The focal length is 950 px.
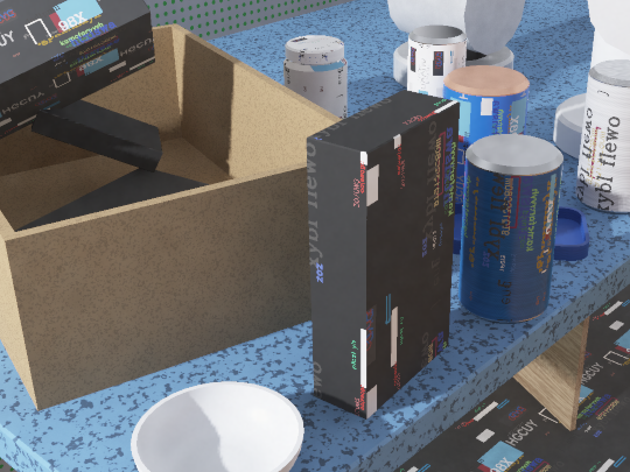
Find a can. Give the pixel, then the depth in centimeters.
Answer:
[509, 227], 63.3 centimeters

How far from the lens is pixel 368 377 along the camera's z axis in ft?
1.865

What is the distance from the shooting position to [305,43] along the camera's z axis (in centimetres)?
96.3

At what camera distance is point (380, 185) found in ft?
1.708

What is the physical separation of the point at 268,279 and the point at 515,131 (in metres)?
0.284

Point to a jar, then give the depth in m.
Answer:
[317, 71], 0.945 m

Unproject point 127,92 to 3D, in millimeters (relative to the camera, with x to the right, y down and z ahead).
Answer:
(-184, -141, 946)

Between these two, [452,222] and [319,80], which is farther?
[319,80]

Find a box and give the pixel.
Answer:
(42, 48)

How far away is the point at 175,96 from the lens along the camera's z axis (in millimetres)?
973

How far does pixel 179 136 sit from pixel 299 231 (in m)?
0.384

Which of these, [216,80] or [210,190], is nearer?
[210,190]

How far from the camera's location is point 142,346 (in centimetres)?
62.0

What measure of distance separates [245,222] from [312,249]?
8.3cm

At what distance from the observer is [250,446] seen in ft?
1.831

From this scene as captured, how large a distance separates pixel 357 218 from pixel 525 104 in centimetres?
34.3

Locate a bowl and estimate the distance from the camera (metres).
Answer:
[217,443], 0.562 metres

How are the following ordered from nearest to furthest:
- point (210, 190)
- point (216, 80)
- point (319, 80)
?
1. point (210, 190)
2. point (216, 80)
3. point (319, 80)

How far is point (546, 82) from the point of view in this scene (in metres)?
1.140

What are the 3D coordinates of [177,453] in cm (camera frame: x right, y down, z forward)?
(-7.9, 12.5, 55.3)

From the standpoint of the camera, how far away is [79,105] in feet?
2.811
